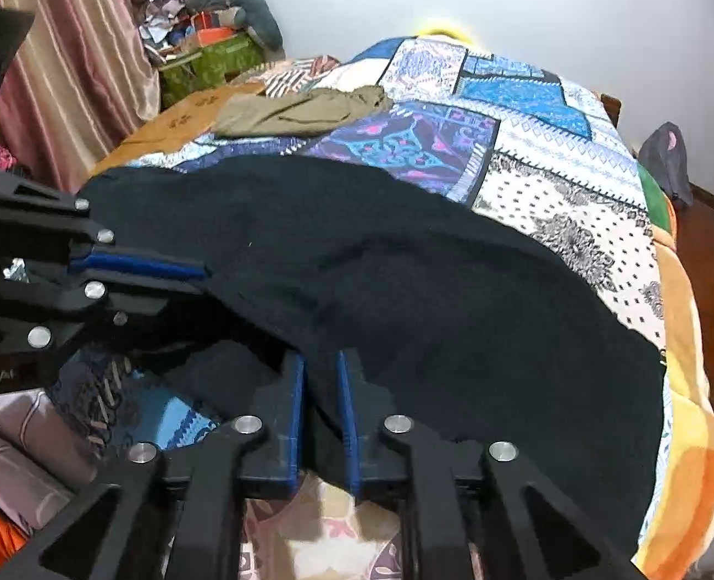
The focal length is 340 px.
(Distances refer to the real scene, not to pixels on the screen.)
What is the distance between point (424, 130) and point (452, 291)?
0.321 meters

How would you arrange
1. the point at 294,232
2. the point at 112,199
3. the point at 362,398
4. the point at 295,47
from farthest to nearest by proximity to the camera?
the point at 295,47 > the point at 112,199 > the point at 294,232 > the point at 362,398

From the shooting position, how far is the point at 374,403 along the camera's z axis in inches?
3.51

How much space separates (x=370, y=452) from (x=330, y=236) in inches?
4.85

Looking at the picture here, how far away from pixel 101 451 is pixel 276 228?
0.515ft

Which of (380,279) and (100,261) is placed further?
(380,279)

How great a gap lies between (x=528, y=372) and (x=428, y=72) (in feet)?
2.339

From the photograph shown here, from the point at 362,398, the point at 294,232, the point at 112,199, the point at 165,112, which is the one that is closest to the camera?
the point at 362,398

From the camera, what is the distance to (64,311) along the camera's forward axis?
0.073 m

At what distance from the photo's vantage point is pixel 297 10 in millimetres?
1326

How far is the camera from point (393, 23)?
1.274 m

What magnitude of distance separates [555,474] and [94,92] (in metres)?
2.056

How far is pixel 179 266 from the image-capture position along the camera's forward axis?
0.395 feet

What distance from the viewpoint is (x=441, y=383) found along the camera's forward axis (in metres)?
0.129

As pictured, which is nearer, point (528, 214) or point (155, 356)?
point (155, 356)

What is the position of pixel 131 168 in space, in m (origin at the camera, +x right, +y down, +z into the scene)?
(-0.298, -0.163, 0.360)

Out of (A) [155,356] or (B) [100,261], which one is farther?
(A) [155,356]

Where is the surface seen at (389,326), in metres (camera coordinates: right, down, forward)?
(0.013, 0.015, 0.139)

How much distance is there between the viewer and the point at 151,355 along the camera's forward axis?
0.427 ft

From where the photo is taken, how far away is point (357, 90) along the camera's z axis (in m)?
0.567

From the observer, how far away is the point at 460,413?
0.398ft

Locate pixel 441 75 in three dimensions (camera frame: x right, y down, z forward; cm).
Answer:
(19.7, -46.1, 61.8)

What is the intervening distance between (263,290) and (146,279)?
1.89 inches
